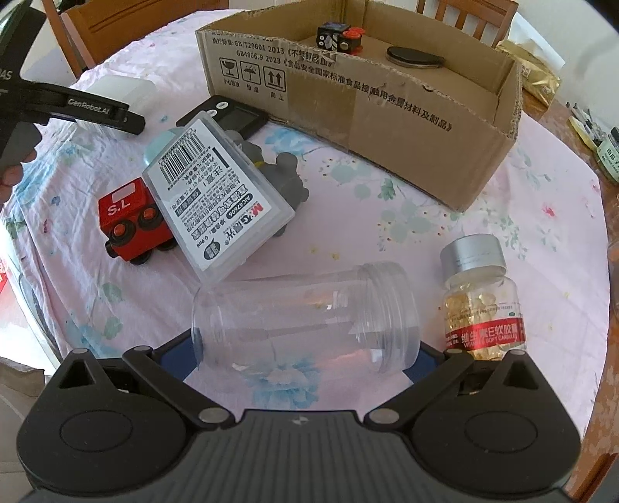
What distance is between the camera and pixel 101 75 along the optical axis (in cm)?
28.0

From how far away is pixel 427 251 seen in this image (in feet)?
0.567

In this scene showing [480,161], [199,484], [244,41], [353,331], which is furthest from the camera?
[244,41]

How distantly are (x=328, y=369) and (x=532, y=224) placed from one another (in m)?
0.215

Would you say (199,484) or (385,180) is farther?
(385,180)

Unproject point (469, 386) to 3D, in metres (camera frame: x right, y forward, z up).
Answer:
(0.056, 0.077, -0.040)

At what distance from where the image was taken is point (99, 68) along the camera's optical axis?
293 millimetres

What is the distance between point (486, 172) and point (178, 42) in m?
0.441

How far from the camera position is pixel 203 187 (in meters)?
0.135

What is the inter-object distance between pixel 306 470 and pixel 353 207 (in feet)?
0.542

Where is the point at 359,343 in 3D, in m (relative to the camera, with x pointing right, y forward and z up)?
(0.024, 0.110, -0.031)

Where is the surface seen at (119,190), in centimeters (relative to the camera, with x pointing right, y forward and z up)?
(-11.8, 15.8, 4.9)

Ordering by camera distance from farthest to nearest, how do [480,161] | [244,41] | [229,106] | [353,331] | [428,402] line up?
[229,106] > [244,41] > [480,161] > [353,331] > [428,402]

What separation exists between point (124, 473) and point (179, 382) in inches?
1.42

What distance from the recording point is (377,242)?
0.573 feet

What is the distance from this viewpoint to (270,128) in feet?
0.706

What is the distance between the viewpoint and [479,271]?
12.9 centimetres

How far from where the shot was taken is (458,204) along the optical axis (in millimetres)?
172

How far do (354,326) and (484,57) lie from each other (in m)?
0.365

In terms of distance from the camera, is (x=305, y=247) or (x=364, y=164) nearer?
(x=305, y=247)

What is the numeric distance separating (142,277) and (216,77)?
18.3cm

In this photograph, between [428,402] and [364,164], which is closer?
[428,402]

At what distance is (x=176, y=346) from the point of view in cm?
10.1
